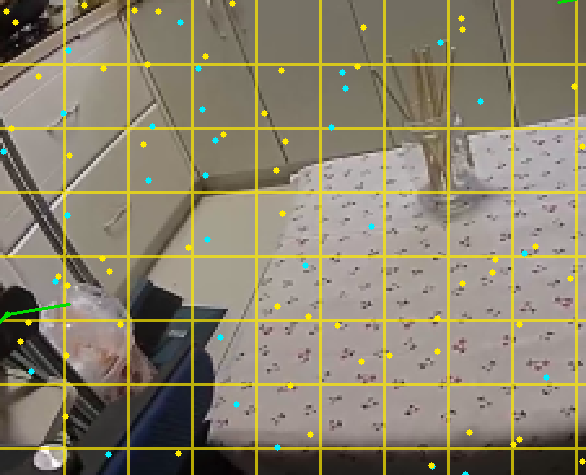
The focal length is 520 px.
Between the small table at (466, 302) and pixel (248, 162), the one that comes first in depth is the small table at (466, 302).
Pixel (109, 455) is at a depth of three inches.
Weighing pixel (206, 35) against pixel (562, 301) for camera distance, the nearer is pixel (562, 301).
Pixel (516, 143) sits twenty-seven inches from the camera.
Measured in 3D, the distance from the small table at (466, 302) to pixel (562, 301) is four inches.
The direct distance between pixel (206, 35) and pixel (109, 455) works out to sixty-two inches.
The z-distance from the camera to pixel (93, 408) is thirty inches.
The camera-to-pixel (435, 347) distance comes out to nineteen inches.
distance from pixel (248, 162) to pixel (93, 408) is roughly forty-five inches
